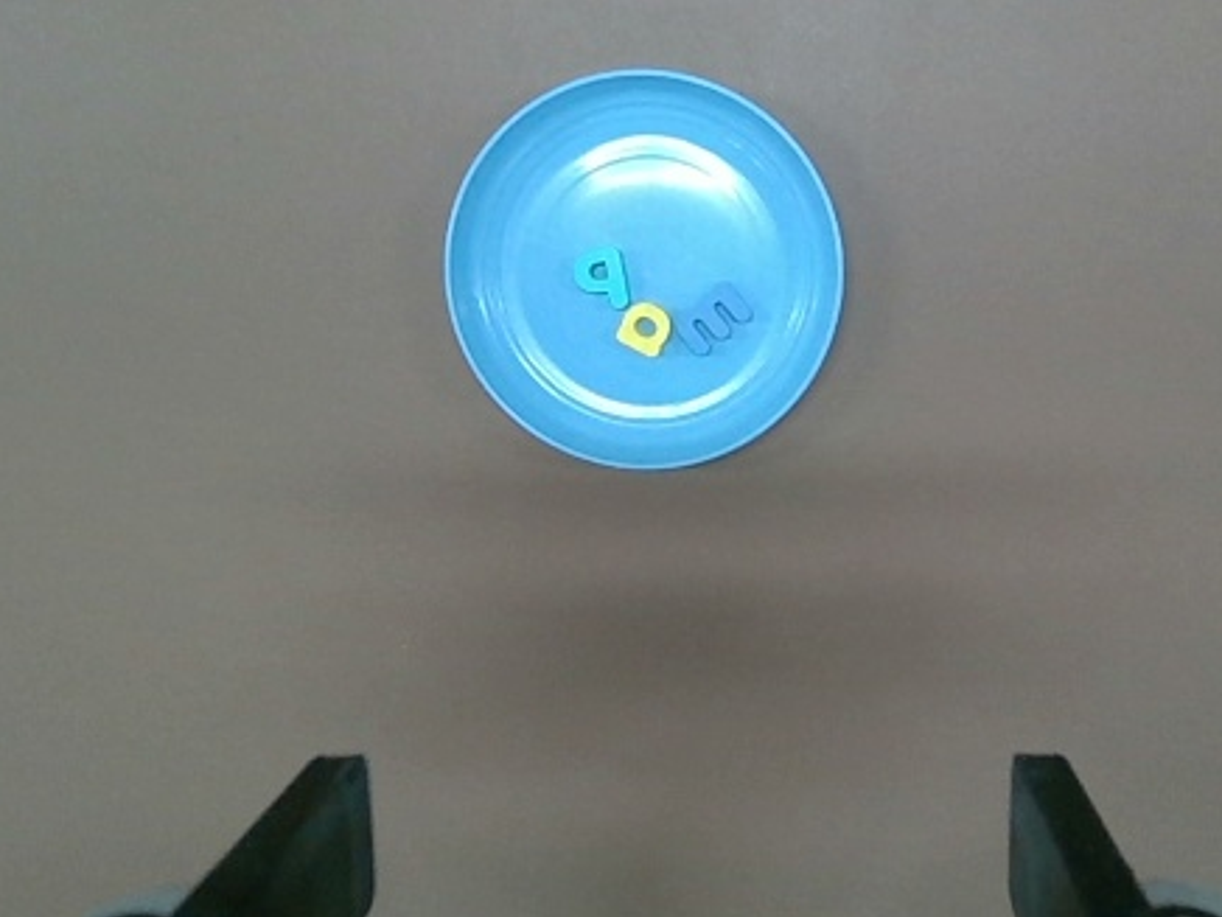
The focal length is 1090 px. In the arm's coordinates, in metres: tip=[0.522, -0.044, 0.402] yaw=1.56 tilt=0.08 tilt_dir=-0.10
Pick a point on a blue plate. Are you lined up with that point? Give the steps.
Blue plate: pixel (646, 236)
Where the gripper would land: (748, 359)
Offset right in the image: about -0.052 m
Offset up in the image: about 0.063 m
Image right, in the arm's axes = (cos(yaw), sin(yaw)) = (cos(1.56), sin(1.56)) = (0.011, 1.000)
Image up, in the arm's axes = (-sin(yaw), cos(yaw)) = (-1.000, 0.011)
Move = offset right * image right + offset up * image up = -0.052 * (0.011, 1.000) + 0.063 * (-1.000, 0.011) = (-0.064, -0.051) m
New position = tip + move = (0.522, -0.044) + (-0.064, -0.051) = (0.458, -0.095) m
Length of the move = sqrt((-0.064)^2 + (-0.051)^2) = 0.082 m
Lined up (within 0.02 m)? 0.082 >= 0.02, so no
